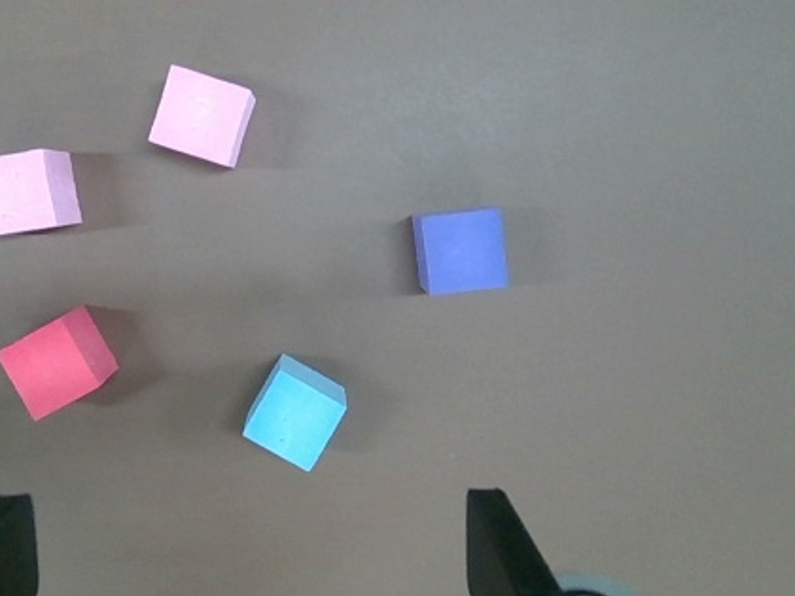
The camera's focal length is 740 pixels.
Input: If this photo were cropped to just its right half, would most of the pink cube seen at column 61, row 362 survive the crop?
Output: no
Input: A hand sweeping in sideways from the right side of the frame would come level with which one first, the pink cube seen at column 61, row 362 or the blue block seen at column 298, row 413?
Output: the blue block
